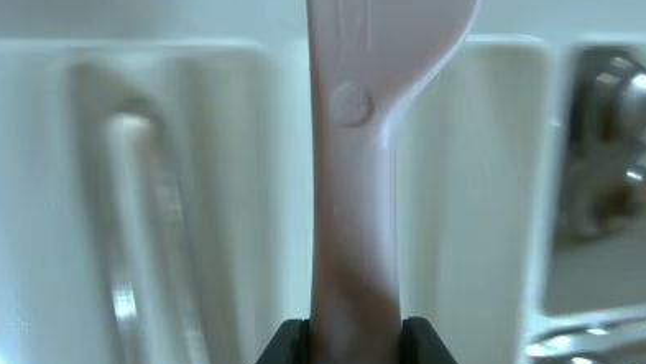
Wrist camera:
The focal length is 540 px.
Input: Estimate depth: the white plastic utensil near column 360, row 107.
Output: About 7.7cm
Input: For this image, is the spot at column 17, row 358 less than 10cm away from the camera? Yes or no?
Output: No
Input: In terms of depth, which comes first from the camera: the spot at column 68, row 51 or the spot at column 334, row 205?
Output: The spot at column 334, row 205
